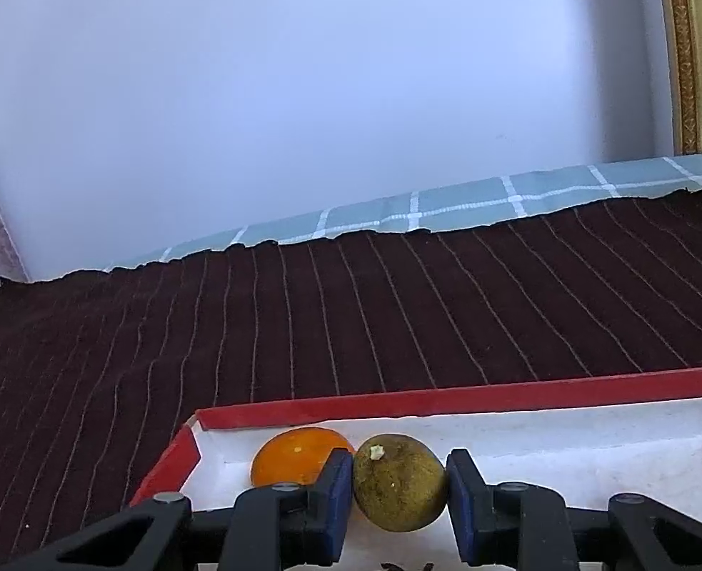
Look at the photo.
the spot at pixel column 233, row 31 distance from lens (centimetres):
70
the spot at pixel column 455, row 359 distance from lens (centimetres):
28
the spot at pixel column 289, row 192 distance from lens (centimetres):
82
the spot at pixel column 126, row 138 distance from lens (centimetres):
82
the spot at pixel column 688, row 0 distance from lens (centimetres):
45
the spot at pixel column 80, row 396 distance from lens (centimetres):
34
